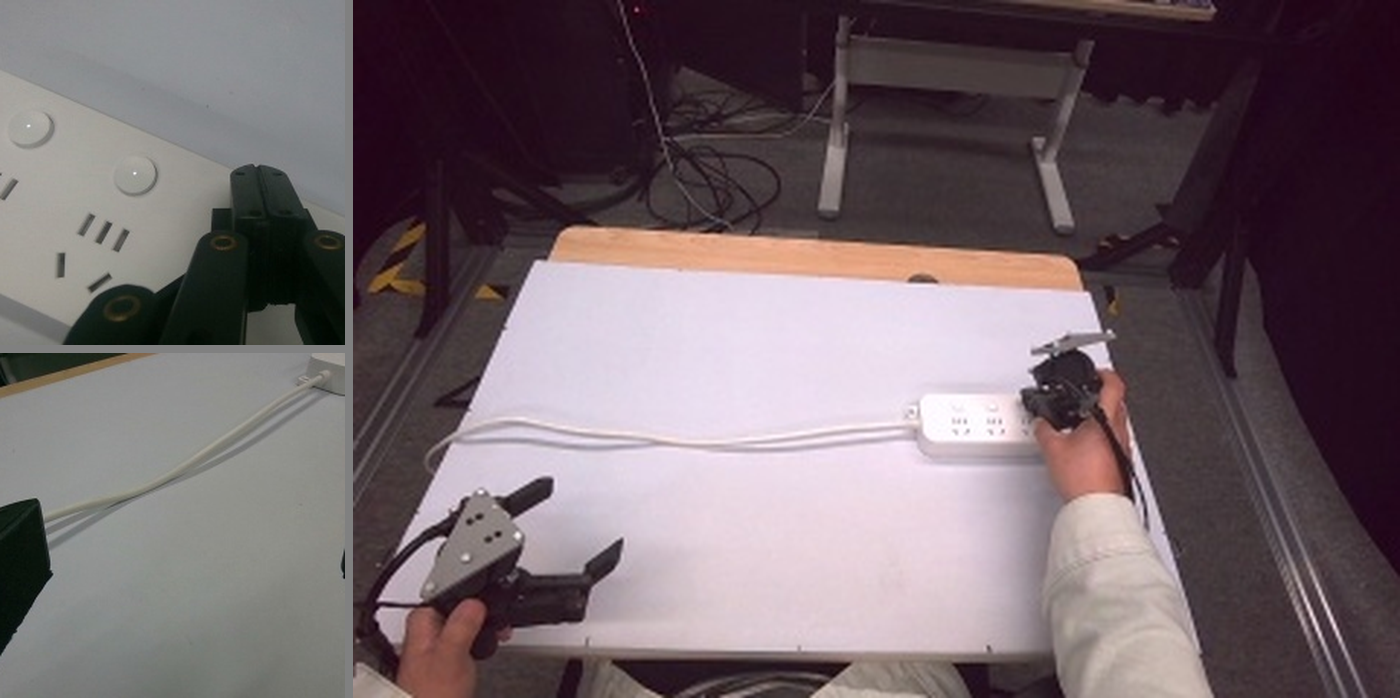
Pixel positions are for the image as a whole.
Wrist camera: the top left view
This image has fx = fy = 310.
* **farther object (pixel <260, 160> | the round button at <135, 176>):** Pixel <260, 160>
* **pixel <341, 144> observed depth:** 5.8 in
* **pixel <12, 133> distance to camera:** 4.7 in
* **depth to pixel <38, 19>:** 7.0 in
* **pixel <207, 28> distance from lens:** 6.8 in
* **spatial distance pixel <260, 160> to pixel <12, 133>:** 4.0 in
